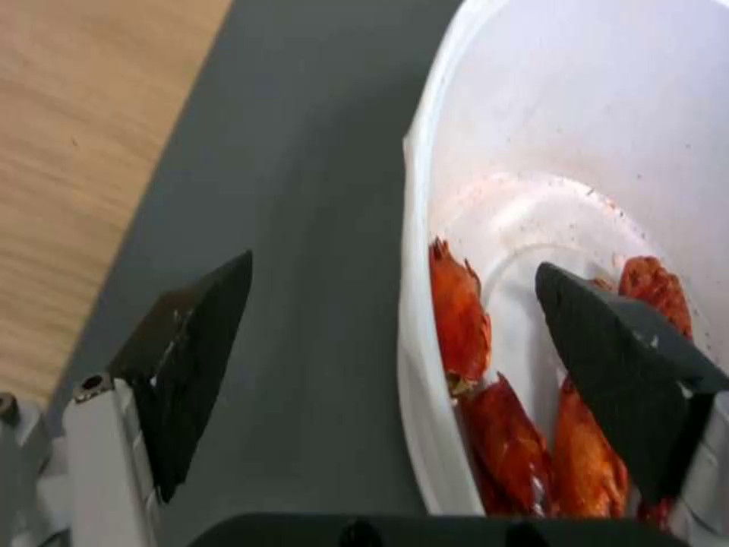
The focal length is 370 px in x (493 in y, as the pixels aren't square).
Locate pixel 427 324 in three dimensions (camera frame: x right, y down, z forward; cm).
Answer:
(1.5, 0.9, 8.9)

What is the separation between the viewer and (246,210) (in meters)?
0.199

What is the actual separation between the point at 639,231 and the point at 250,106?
9.01 inches

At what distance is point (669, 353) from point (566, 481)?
86 mm

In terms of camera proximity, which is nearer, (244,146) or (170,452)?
(170,452)

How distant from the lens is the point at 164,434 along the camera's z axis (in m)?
0.082

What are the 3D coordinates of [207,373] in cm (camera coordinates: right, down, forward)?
(-4.5, 2.1, 10.3)

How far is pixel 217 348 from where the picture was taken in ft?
0.351

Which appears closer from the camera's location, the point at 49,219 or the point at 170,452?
the point at 170,452

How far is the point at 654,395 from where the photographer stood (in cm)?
8.0

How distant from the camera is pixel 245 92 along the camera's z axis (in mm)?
223

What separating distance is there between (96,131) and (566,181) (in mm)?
262

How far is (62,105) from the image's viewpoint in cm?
20.0

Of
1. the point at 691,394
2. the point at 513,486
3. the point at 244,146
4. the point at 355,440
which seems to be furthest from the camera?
the point at 244,146

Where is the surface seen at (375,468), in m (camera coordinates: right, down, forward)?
(0.004, 0.069, 0.173)

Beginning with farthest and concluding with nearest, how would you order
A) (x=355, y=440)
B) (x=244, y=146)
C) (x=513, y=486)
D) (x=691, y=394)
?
(x=244, y=146) > (x=355, y=440) > (x=513, y=486) > (x=691, y=394)

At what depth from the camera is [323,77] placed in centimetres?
23.7

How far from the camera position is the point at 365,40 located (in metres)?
0.255

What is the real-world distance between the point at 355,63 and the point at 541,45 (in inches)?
4.84

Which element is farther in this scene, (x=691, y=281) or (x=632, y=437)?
(x=691, y=281)

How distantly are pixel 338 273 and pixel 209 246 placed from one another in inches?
2.67

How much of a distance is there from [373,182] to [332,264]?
0.048m

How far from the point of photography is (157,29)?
229 millimetres
